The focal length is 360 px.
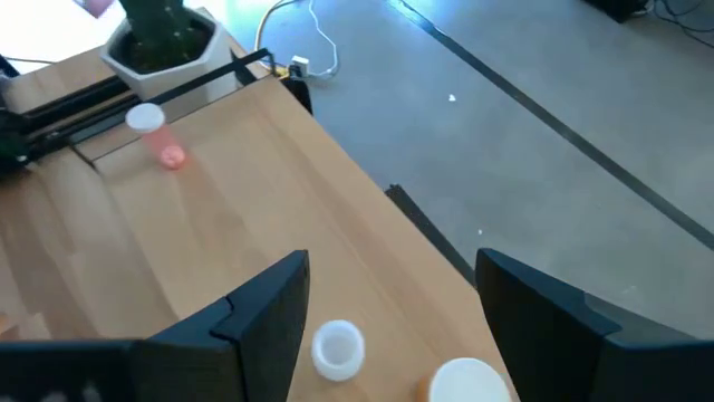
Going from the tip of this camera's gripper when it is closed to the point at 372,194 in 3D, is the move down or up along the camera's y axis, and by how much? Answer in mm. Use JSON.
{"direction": "up", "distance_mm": 24}

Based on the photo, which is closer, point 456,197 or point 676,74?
point 456,197

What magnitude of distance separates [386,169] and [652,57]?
172.9 cm

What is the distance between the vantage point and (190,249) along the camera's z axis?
0.299m

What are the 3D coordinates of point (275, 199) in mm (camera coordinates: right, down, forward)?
(-80, -1, 324)

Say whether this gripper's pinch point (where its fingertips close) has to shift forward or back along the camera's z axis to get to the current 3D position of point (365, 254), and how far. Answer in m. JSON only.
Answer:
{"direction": "forward", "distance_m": 0.194}

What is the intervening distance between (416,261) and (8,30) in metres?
0.825

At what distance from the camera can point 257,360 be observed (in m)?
0.065

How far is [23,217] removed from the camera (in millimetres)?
460

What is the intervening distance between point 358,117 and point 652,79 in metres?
1.616

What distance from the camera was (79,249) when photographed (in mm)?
443

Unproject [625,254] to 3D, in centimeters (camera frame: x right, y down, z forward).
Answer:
(103.9, 21.2, 142.8)

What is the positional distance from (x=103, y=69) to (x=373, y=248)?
57.9 cm

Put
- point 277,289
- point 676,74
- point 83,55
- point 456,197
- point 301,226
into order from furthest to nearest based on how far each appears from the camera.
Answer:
1. point 676,74
2. point 456,197
3. point 83,55
4. point 301,226
5. point 277,289

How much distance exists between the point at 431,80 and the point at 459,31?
1.451 feet

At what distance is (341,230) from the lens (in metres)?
0.313

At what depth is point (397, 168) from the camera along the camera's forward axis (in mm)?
1579

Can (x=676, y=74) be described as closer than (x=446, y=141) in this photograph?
No

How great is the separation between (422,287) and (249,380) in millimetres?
242

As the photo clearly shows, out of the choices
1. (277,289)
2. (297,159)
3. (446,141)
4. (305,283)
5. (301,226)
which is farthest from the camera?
(446,141)

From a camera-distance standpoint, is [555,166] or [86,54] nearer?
[86,54]

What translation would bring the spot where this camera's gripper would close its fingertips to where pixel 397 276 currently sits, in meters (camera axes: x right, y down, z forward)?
(0.017, 0.043, 0.187)

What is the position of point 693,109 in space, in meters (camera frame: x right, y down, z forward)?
(1.689, -0.466, 1.842)

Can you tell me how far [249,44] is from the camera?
1.899 metres

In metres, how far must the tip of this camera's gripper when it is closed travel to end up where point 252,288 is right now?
0.047

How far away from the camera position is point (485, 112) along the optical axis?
1758 mm

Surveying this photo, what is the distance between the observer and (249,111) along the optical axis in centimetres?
37.1
